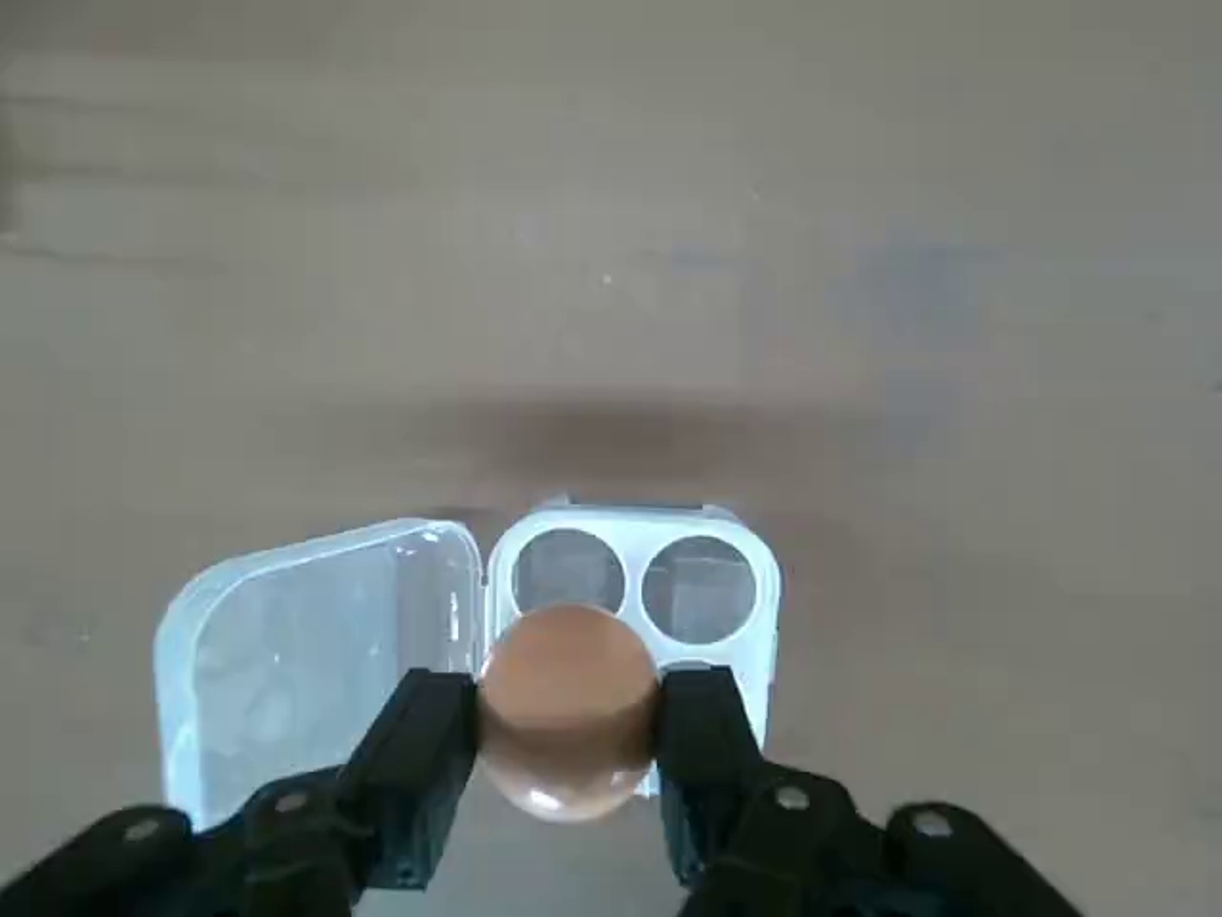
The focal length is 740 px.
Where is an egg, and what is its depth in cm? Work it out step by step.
Position in the image: (569, 677)
Edges: (555, 821), (576, 604)
Size in the image = √((576 − 555)² + (821 − 604)²) = 218 px
Physical size ≈ 3.7 cm
Distance = focal length × physical size / size in the image = 740 × 3.7 / 218 = 12.6 cm
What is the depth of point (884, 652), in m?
0.298
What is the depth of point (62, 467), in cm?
28.8
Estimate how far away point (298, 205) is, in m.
0.271
